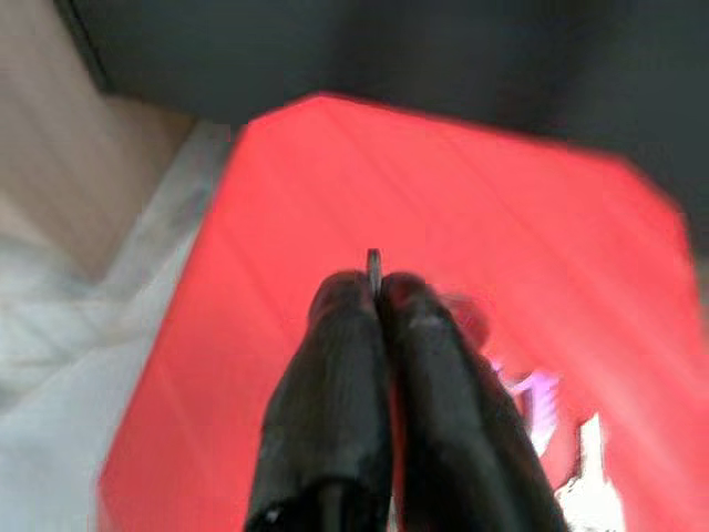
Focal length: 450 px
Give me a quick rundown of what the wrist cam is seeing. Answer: The gripper's two fingers are closed together, pointing at a flat surface with angled corners. A few small shiny items sit on the right side, partly hidden by the fingers. The shot is blurry, with a dark panel across the top and a wood-look surface and pale floor on the left.
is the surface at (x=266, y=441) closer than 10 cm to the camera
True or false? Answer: True.
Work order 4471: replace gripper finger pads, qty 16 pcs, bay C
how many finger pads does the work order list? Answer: 16 pcs
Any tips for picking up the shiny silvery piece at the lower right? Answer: Open the fingers first, then come down slowly and pinch it by its narrow upper part, since it looks thin and flat.
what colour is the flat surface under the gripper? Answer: It's bright red.
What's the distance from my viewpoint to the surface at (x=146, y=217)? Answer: ~71.1 cm.
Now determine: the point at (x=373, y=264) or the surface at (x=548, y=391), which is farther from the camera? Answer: The surface at (x=548, y=391).
